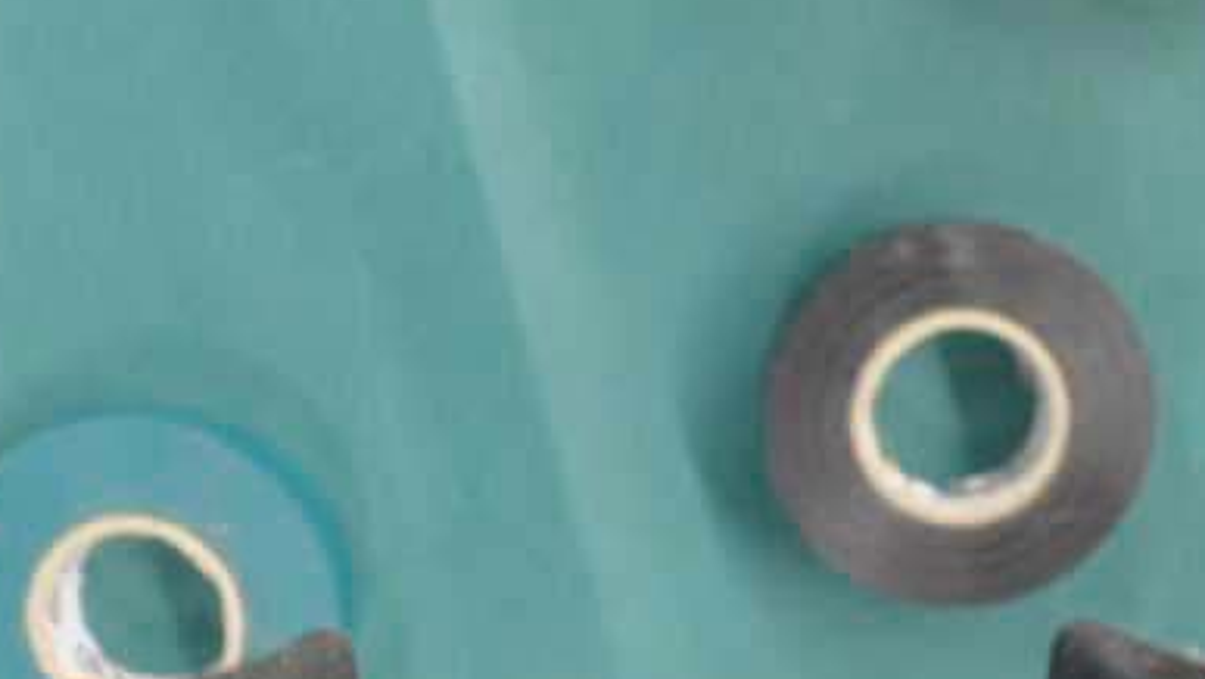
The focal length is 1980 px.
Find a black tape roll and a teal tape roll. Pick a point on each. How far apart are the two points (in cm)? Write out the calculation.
Black tape roll: pixel (1001, 531), depth ≈ 34.4 cm
Teal tape roll: pixel (191, 484), depth ≈ 34.1 cm
Gap across the image ≈ 14.0 cm
Depth gap = 34.4 - 34.1 = 0.3 cm
Straight-line distance = √(gap across the image² + depth gap²) = √(14.0² + 0.3²) = 14.0 cm
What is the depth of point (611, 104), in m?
0.345
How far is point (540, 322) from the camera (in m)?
0.353
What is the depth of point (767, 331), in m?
0.354
